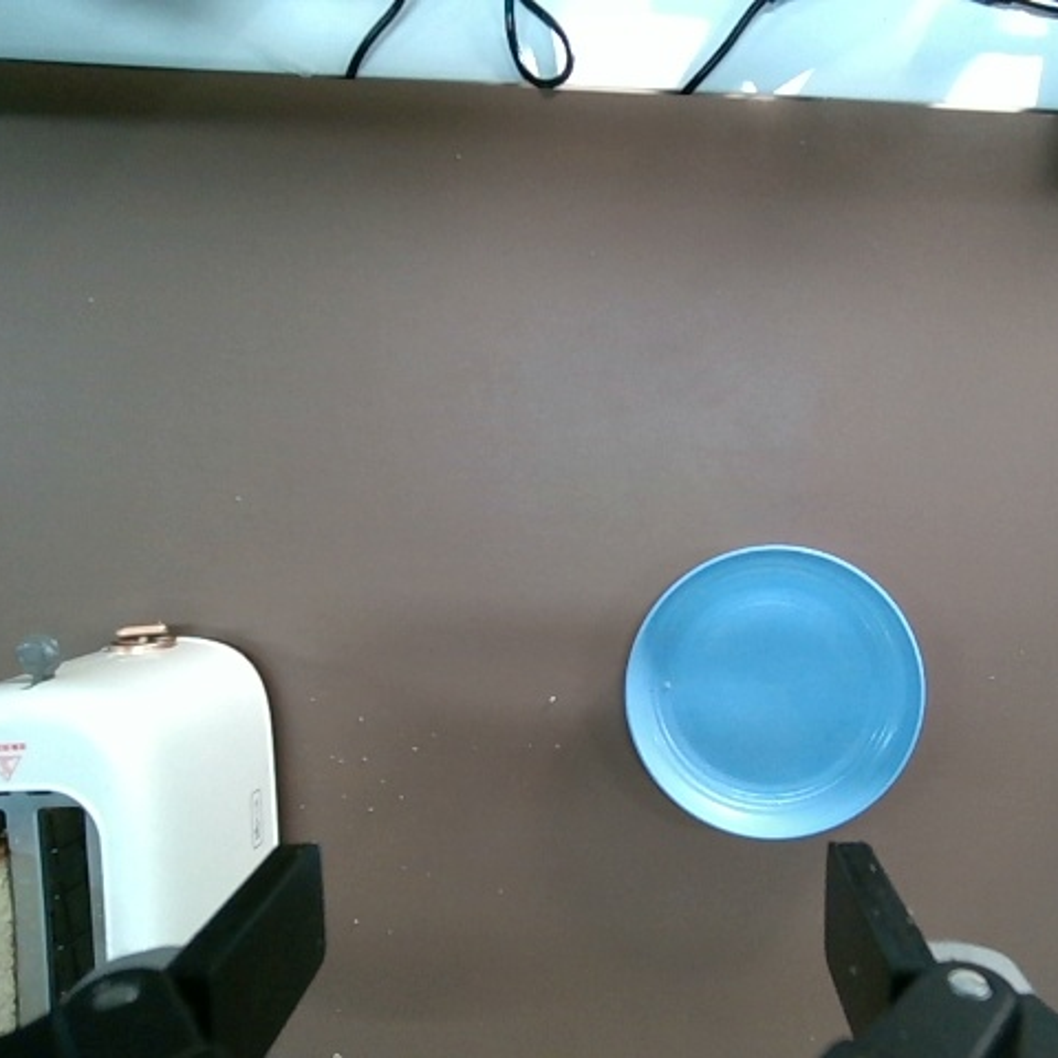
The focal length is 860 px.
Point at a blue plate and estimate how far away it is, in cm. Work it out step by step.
Position in the image: (772, 684)
Edges: (627, 693), (924, 693)
Span in pixels = 924 - 627 = 297 px
Physical span ≈ 19.7 cm
Depth = focal length · physical span / span in pixels = 860 · 19.7 / 297 = 57.0 cm
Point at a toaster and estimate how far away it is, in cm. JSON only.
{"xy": [122, 770], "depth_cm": 43.7}
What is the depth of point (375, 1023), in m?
0.607
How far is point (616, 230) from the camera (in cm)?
57.7
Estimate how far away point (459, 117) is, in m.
0.575
